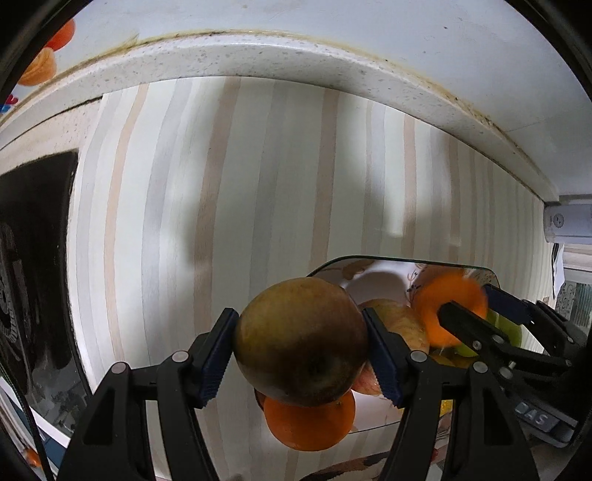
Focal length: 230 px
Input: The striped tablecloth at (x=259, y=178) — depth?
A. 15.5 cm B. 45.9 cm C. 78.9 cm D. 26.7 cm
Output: A
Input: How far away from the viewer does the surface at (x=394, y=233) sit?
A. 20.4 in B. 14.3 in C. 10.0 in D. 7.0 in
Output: D
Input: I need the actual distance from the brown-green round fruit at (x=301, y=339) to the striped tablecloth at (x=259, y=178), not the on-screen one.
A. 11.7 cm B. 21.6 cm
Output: A
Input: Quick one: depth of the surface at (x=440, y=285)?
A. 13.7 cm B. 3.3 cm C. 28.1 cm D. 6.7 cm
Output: A
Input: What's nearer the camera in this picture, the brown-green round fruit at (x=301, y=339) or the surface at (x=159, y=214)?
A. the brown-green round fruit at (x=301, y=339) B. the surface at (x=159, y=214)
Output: A
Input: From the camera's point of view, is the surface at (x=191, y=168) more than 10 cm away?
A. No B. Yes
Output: B
